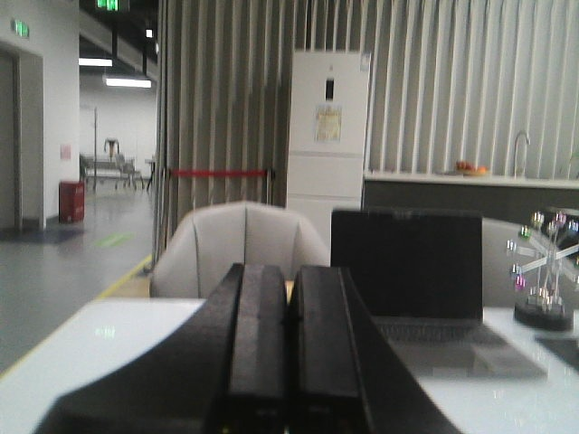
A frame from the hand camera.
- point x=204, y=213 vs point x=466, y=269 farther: Point x=204, y=213.
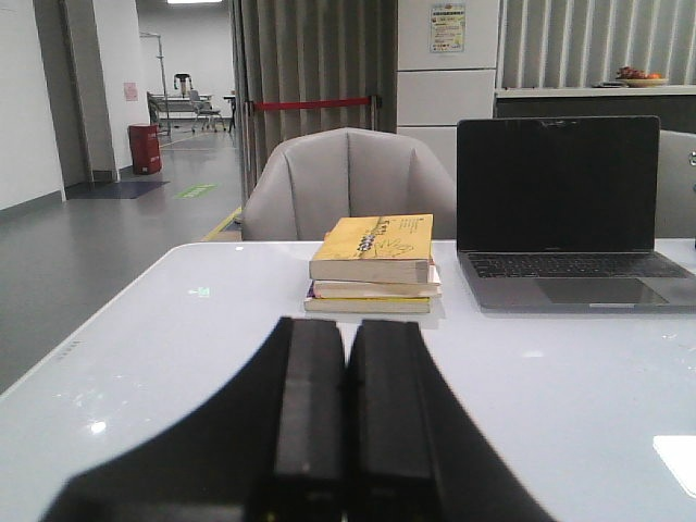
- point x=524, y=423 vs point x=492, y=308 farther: Point x=492, y=308.
